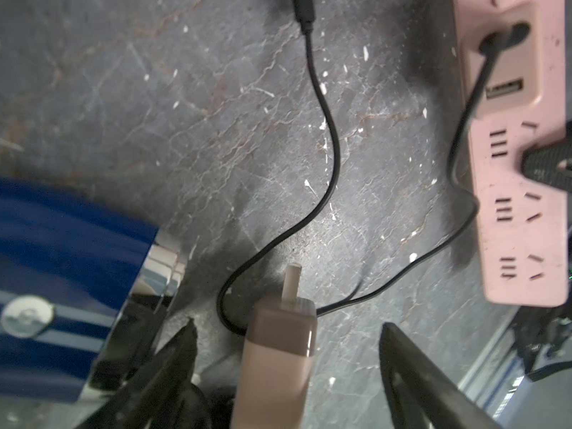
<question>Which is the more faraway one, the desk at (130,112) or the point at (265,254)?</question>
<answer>The point at (265,254)</answer>
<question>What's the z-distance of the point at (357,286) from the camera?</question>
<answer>Approx. 15.8 cm</answer>
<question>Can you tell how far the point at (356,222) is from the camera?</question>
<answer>Approx. 15.0 cm</answer>
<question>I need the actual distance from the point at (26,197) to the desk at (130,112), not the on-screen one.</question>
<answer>Approx. 4.3 cm</answer>
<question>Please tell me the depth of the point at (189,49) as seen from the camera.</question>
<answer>Approx. 9.7 cm</answer>
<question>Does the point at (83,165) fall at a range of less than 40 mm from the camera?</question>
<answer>No</answer>
